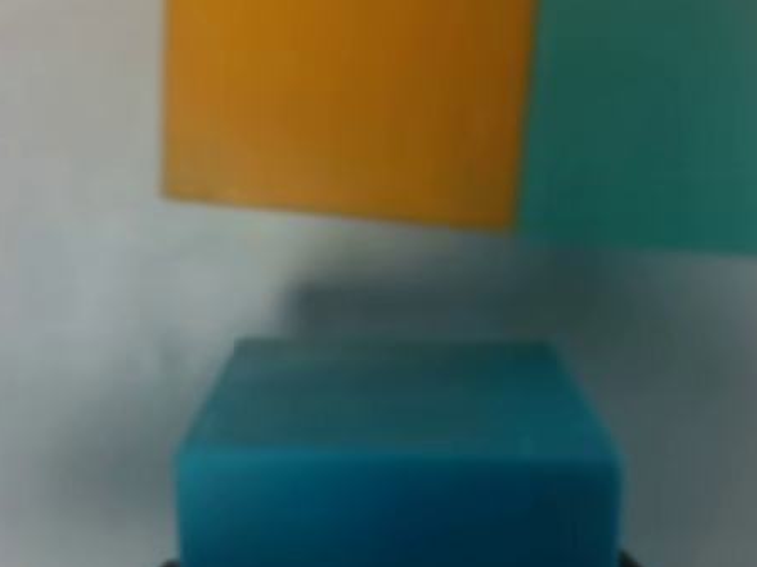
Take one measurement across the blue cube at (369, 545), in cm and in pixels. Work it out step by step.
Physical size ≈ 4.2 cm
Edge pixels: (180, 545), (618, 545)
Size in the image = 618 - 180 = 438 px
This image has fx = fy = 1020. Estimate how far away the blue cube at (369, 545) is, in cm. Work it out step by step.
Distance from the camera = focal length × physical size / size in the image = 1020 × 4.2 / 438 = 9.8 cm
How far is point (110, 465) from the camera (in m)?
0.165
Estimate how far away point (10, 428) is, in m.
0.165
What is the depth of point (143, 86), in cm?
15.7
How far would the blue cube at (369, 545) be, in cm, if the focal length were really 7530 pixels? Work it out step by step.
Distance from the camera = focal length × physical size / size in the image = 7530 × 4.2 / 438 = 72.2 cm
